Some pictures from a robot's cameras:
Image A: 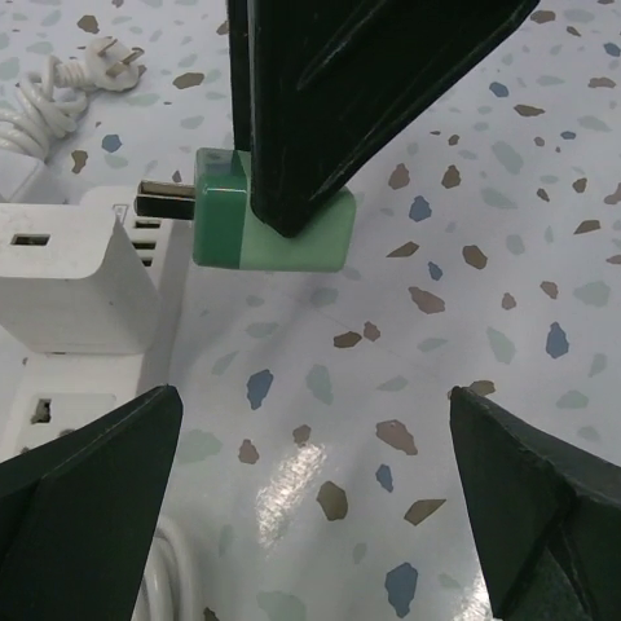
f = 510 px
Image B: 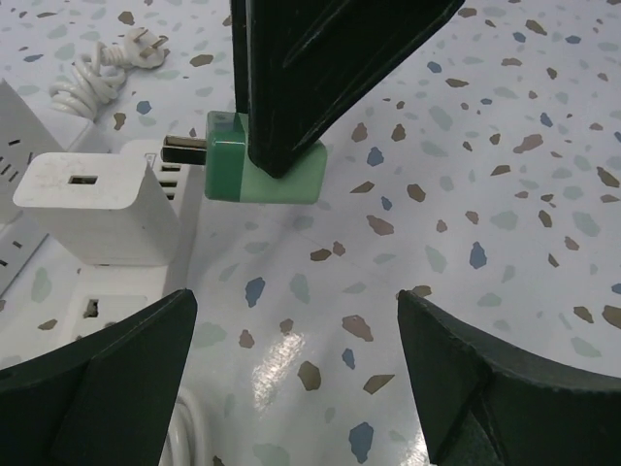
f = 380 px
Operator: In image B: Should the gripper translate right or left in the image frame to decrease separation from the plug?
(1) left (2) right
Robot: 1
